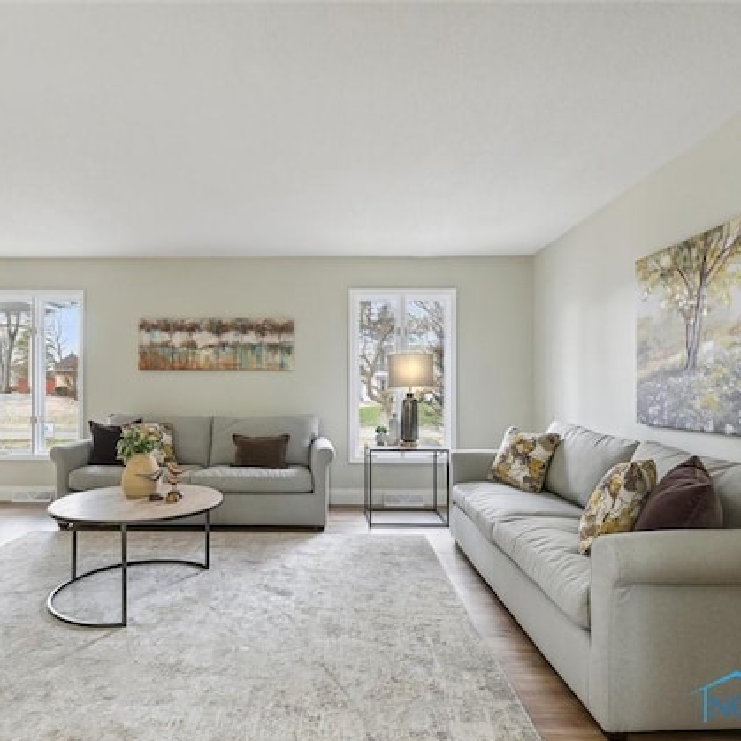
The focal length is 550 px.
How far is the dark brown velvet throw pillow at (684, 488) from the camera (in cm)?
203.7
